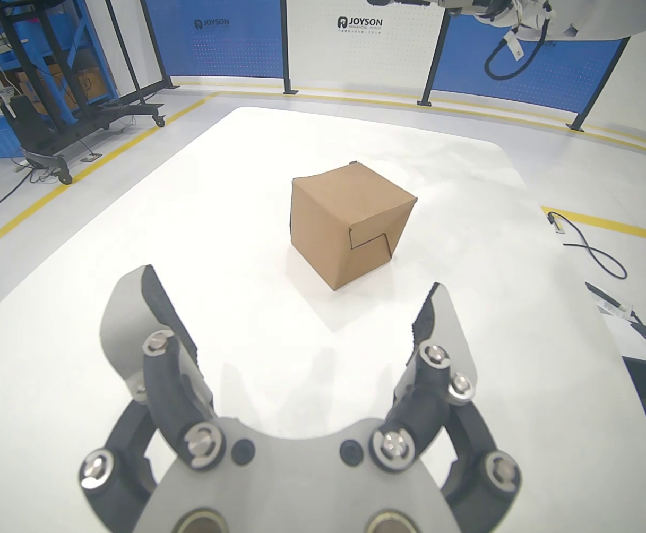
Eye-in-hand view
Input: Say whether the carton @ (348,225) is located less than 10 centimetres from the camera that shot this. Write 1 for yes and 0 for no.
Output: 0
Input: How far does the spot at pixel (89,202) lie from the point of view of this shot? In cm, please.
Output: Around 132.5 centimetres.
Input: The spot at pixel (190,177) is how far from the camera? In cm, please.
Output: Around 37.4 centimetres.
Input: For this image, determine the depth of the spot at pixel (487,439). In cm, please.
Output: Around 7.3 centimetres.
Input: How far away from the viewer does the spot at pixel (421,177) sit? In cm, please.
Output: Around 42.6 centimetres.
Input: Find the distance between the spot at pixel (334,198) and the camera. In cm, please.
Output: Around 22.6 centimetres.
